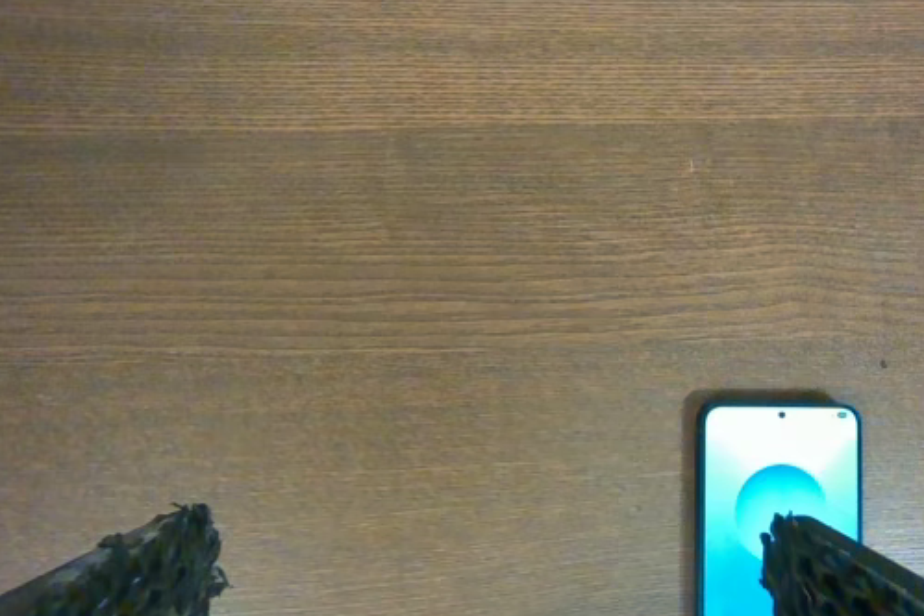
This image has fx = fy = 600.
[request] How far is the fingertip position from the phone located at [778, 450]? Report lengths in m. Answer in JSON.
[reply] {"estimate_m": 0.224}
